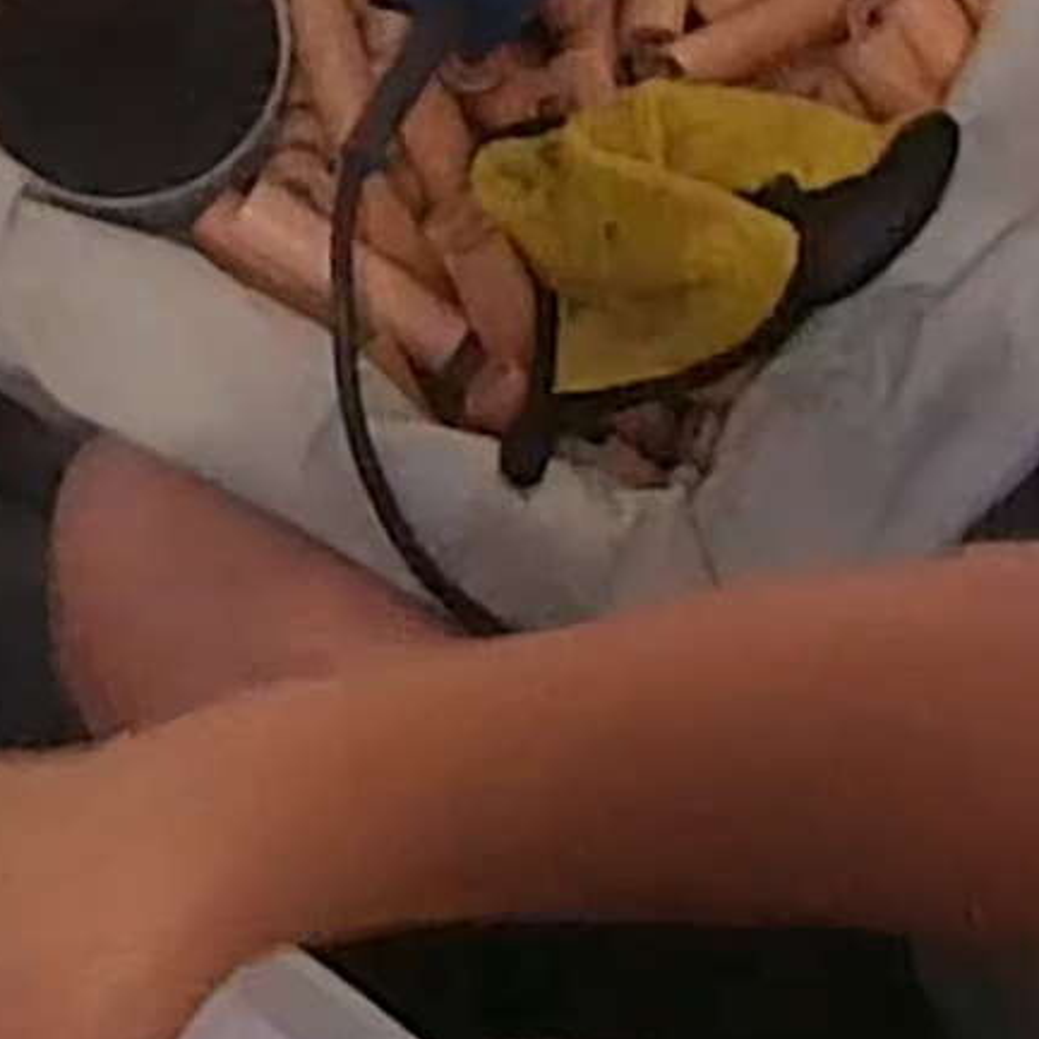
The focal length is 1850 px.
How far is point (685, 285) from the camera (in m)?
0.545
